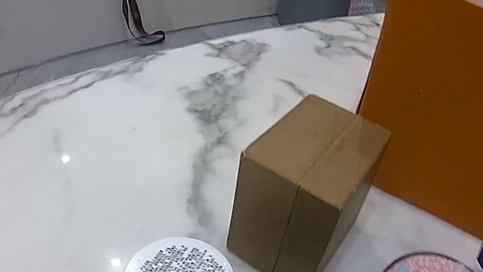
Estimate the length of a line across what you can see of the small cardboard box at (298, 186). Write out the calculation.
Physical span ≈ 7.9 cm
Opposite edges: (257, 270), (338, 106)
Apparent span = √((338 − 257)² + (270 − 106)²) = 183 px
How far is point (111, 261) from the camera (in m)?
0.182
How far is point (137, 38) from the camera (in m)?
1.217
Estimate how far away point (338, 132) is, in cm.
15.6
